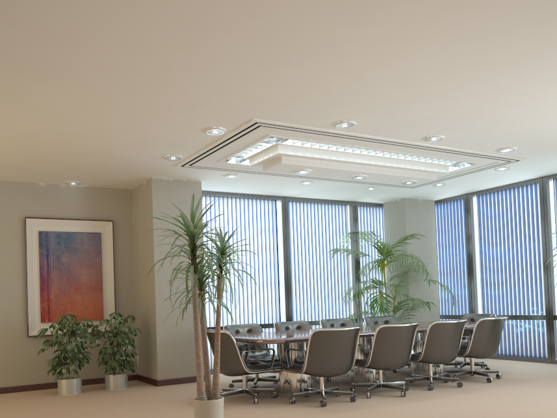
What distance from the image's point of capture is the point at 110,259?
347 inches

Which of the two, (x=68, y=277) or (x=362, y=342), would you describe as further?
(x=68, y=277)

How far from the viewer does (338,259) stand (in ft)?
36.2

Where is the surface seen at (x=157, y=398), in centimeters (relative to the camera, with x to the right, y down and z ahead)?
(-151, 236, 688)

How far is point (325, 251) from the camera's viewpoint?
10.9 meters

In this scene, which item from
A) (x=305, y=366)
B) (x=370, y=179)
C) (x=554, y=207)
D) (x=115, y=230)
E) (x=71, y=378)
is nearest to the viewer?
(x=305, y=366)

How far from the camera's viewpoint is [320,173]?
7.86 meters

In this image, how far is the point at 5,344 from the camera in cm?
785

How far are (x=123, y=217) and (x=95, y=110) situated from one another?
3.75 metres

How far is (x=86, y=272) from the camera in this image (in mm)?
8584

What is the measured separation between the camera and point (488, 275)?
413 inches

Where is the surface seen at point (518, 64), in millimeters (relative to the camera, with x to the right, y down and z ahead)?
(1969, -1171, 4975)

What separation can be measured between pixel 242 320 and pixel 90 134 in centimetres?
461

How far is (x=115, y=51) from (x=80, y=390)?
5.03m

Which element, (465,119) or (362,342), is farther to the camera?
(362,342)

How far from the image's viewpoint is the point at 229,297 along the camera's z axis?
9653 millimetres

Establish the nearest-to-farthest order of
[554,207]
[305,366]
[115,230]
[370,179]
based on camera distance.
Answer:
[305,366] < [370,179] < [115,230] < [554,207]

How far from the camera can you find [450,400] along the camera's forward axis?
6184 millimetres

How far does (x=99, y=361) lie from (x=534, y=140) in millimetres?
6413

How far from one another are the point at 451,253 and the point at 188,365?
18.8 ft

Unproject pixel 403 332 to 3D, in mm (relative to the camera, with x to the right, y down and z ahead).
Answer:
(1446, 1426, 6564)

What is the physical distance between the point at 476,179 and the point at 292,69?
228 inches
